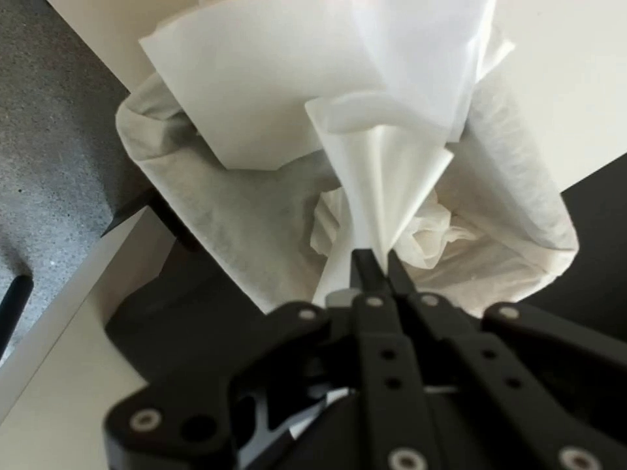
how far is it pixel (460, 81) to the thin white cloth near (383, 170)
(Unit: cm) 6.0cm
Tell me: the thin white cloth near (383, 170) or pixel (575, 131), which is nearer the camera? the thin white cloth near (383, 170)
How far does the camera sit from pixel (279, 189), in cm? 28.4cm
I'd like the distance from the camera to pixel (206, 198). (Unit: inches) 8.6in
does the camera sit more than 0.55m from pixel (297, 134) no
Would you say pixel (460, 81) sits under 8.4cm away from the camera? no
